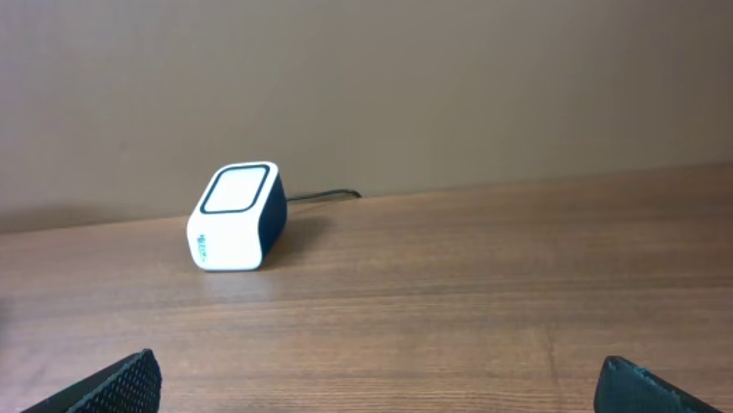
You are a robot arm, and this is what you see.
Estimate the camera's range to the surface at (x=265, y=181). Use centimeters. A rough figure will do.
54 centimeters
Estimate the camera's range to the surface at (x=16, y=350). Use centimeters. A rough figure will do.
45 centimeters
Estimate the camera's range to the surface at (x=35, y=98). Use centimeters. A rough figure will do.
65 centimeters
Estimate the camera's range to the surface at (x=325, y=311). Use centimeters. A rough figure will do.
43 centimeters
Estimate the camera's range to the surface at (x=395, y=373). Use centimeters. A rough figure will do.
34 centimeters
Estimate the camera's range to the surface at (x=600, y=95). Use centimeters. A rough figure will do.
54 centimeters
